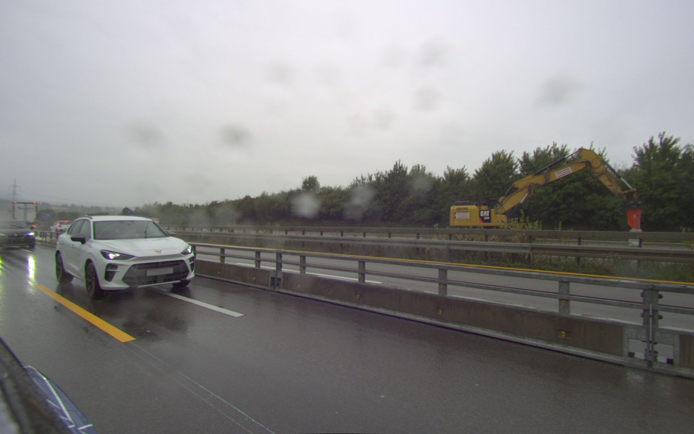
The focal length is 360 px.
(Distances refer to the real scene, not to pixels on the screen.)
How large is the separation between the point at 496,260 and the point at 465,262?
0.97 meters

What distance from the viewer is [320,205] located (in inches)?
2056

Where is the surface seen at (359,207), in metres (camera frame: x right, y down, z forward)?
(2.25, -1.08, 46.72)

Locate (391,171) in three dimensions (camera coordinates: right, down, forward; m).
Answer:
(6.18, -5.25, 44.57)

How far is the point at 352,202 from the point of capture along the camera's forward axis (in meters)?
47.6

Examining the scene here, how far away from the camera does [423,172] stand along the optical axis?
44590mm

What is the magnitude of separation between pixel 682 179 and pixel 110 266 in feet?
118

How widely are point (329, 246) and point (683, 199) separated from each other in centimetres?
2803

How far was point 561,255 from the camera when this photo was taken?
10.5 meters

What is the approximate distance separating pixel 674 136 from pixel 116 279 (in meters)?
36.4

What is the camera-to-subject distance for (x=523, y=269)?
11.1 m

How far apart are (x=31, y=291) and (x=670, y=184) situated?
37859 mm

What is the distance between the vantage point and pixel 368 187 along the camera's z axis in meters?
48.0

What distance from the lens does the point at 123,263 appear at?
711 cm

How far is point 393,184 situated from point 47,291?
39.1 metres

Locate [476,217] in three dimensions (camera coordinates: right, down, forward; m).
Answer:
(9.15, 0.15, 24.39)

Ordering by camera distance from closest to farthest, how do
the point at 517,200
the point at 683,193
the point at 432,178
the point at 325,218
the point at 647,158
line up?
the point at 517,200, the point at 683,193, the point at 647,158, the point at 432,178, the point at 325,218

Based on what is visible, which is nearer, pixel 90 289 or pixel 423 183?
pixel 90 289

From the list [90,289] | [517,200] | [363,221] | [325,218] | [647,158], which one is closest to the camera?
[90,289]

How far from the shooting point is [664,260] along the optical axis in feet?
29.5

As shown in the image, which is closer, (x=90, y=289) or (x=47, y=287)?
(x=90, y=289)

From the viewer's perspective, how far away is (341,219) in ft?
164

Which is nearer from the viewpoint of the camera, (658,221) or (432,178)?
(658,221)
